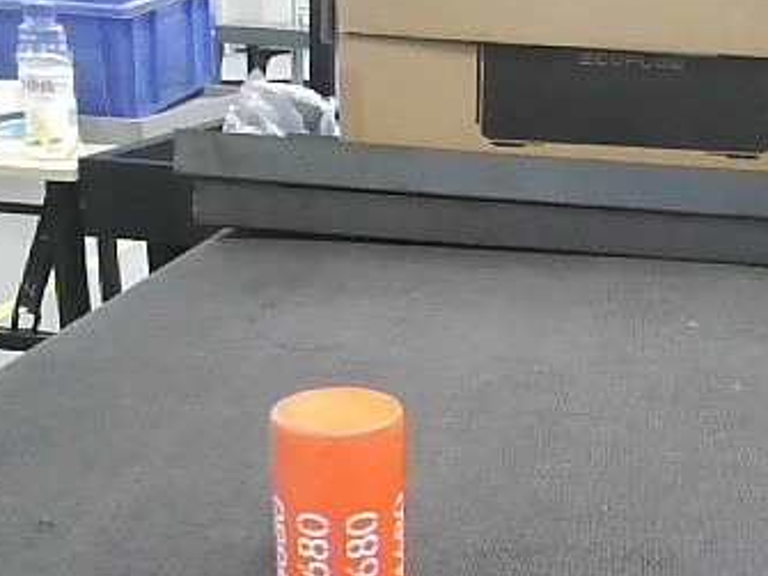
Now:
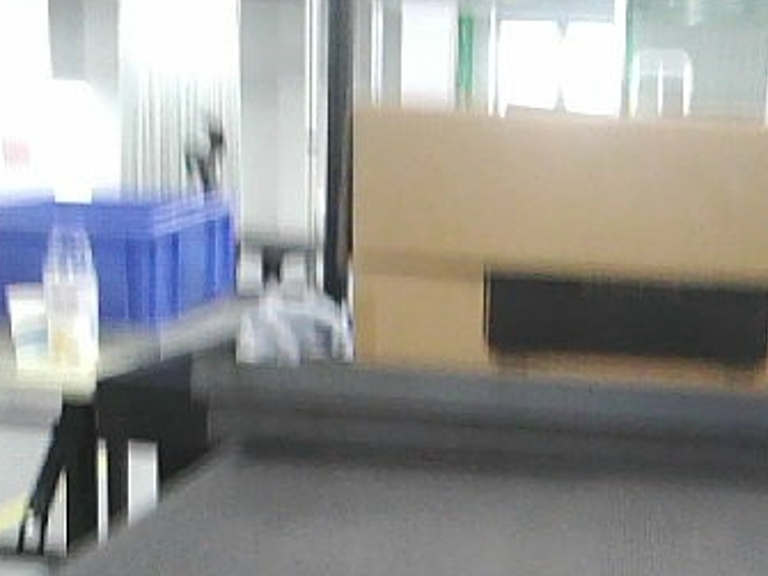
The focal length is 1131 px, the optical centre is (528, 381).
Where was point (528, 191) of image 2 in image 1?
out of view
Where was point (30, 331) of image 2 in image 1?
[7, 115]
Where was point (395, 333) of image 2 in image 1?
[384, 116]
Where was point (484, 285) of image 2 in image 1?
[477, 59]
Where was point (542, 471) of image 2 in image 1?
[538, 253]
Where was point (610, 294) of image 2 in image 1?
[610, 67]
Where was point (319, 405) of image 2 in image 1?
[308, 185]
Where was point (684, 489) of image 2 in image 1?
[682, 271]
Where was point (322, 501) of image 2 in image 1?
[314, 281]
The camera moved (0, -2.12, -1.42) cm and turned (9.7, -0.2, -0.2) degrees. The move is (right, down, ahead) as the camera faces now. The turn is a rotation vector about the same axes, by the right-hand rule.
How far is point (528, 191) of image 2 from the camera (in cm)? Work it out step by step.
Match in image 1: out of view, so can't triangulate
Depth by eye ~ 90.9 cm
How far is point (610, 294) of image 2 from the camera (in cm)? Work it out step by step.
Match in image 1: (610, 67)
Lens distortion: small
With the camera's turn undone = (610, 67) rotated by (-9.7, 0.2, 0.2) degrees = (612, 266)
Shift in y = 266 - 294 = -28 px
Pixels from centre = 266 - 381 = -115 px
Depth = (focal length * move down - pixels from centre * move ahead) / shift = (1131 * (-2.12) - (-115) * (-1.42)) / (-28) = (-2397.72 - 163.3) / (-28) = -2561.02 / (-28) = 91.5 cm
